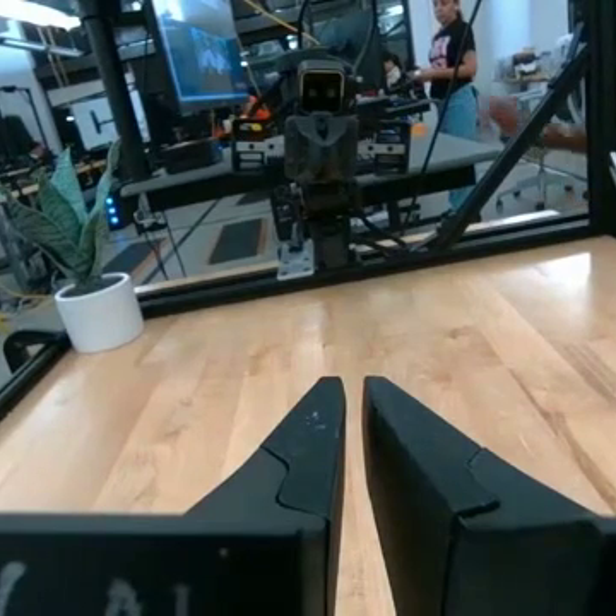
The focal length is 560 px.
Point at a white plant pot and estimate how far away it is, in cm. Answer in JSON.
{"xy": [101, 312], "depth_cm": 69.3}
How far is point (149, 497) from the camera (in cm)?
40.3
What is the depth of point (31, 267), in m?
4.958
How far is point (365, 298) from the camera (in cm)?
70.1
